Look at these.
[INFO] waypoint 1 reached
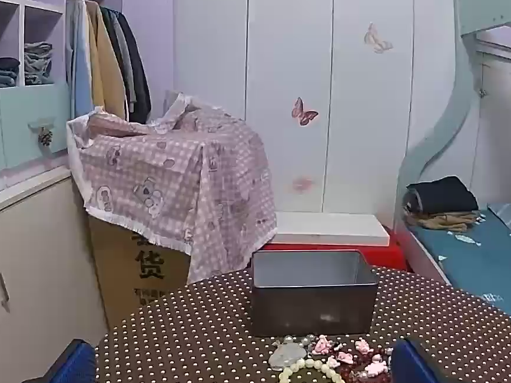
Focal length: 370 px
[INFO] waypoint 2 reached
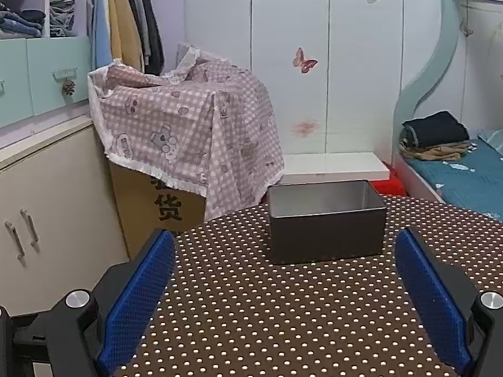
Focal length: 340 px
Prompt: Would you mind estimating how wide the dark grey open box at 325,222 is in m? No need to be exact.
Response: About 0.14 meters.

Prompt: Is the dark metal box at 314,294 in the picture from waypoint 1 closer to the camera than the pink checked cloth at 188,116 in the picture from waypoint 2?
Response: Yes.

